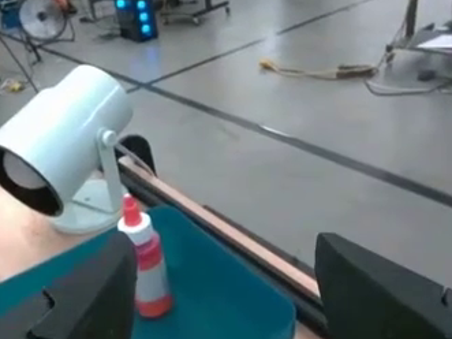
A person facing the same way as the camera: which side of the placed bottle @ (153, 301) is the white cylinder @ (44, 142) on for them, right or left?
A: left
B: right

A

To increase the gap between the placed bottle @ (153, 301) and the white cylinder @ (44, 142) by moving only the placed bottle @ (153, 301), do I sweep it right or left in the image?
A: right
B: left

A

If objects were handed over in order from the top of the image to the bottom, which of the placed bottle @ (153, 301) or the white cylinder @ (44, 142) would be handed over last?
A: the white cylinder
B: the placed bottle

B

